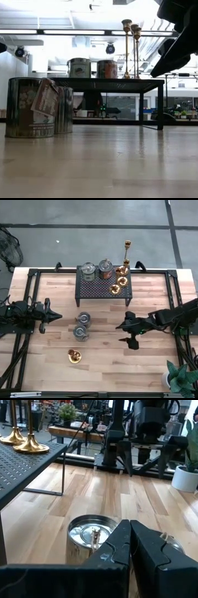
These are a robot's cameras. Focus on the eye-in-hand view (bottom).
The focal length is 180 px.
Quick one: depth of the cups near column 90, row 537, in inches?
9.0 in.

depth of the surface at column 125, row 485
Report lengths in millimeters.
627 mm.

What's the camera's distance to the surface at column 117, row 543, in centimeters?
7.4 cm.

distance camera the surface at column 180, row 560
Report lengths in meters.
0.059 m.

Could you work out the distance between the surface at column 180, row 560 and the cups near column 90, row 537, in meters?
0.177 m.

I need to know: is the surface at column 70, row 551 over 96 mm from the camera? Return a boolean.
True

